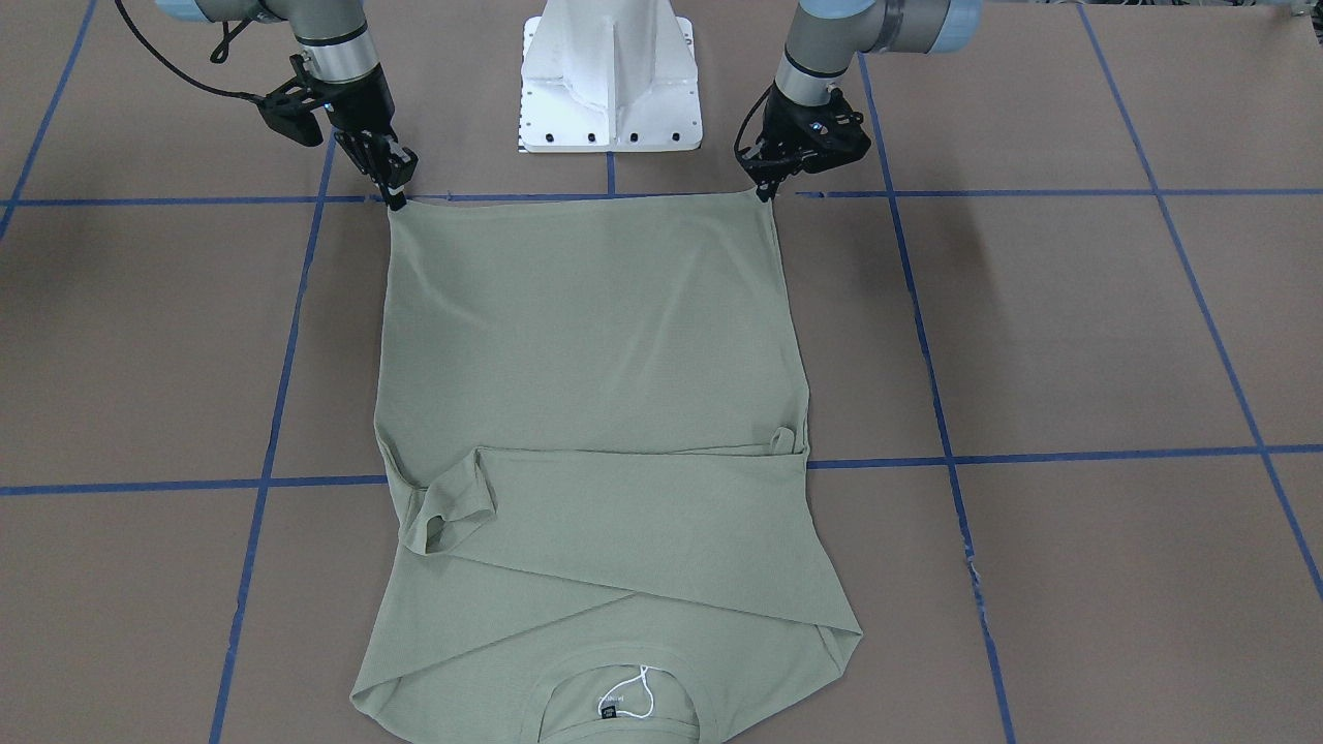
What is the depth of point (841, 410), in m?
0.88
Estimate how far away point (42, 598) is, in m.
0.75
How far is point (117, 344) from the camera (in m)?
0.88
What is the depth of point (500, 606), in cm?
76.0
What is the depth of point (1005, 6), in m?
1.19
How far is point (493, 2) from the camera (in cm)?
113.9
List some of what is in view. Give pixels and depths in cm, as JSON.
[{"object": "olive green long-sleeve shirt", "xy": [592, 441], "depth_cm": 84.2}]
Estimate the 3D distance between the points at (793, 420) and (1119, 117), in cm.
76.4
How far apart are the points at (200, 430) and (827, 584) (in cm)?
74.1
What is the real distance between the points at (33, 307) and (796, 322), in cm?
95.3
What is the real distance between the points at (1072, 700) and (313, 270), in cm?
102.2
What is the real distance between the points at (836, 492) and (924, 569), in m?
0.13
